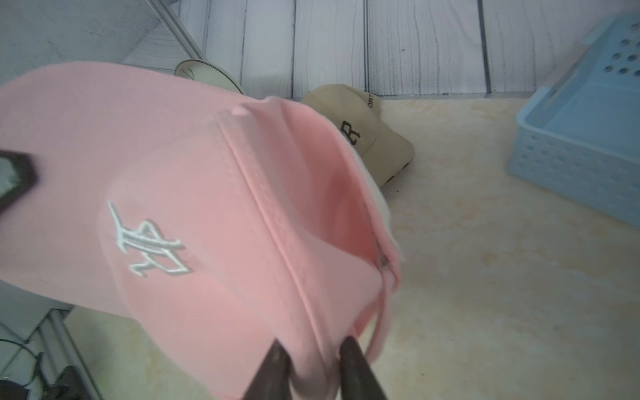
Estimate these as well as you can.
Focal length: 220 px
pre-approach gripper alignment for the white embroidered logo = 9.1cm to the left, 2.3cm up
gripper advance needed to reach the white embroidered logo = 3.7cm
